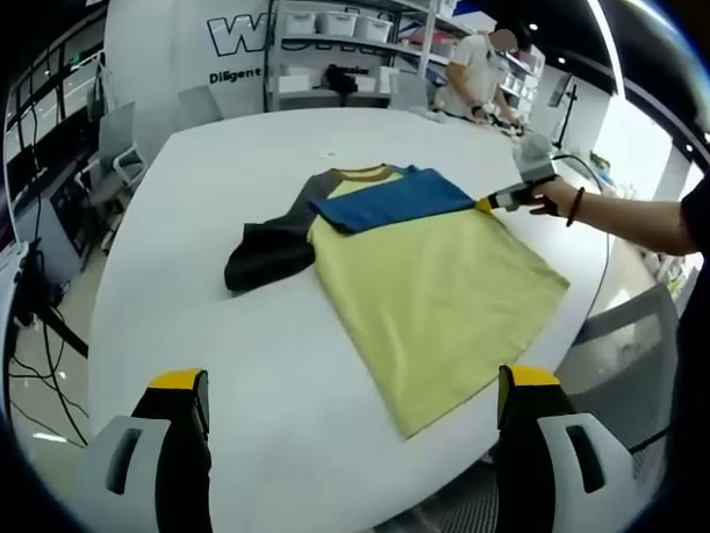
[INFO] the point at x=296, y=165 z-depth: 47.8 centimetres.
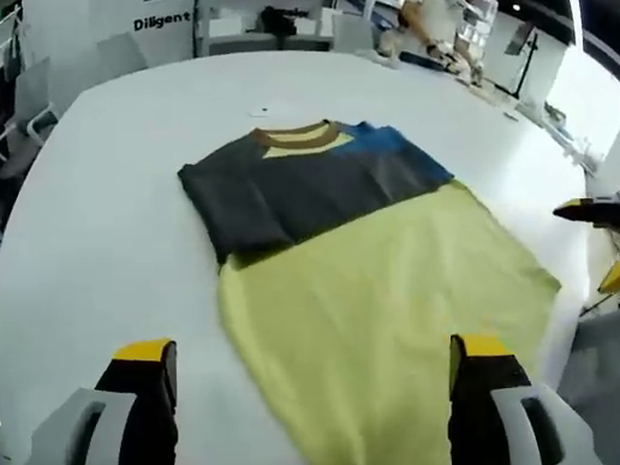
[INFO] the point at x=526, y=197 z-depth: 36.7 centimetres.
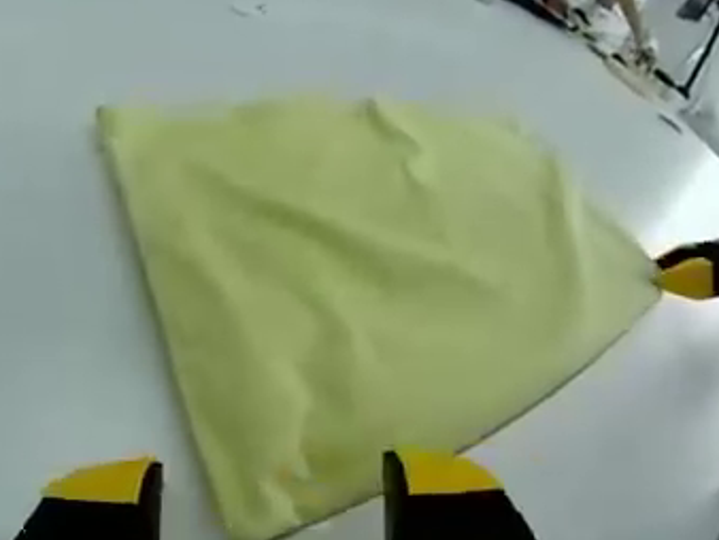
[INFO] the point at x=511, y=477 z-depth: 16.6 centimetres.
